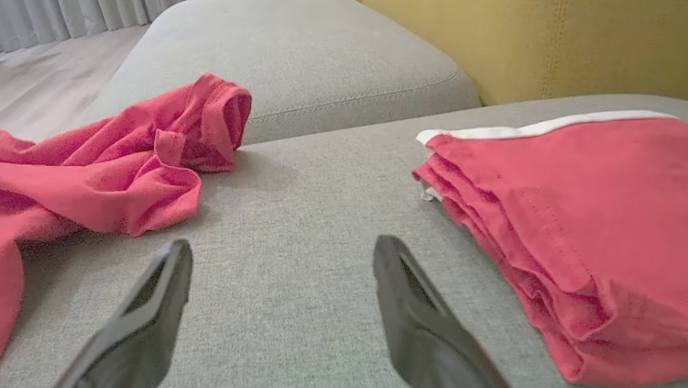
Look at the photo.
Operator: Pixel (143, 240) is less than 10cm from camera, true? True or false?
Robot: false
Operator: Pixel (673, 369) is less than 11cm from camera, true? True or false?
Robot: false
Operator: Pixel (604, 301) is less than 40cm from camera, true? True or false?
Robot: true
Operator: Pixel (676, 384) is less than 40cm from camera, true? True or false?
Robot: true
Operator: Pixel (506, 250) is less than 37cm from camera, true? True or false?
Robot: true
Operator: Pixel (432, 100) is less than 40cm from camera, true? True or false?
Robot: false
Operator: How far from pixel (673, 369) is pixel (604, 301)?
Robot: roughly 3.3cm
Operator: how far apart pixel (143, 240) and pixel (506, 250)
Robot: ~19.1cm
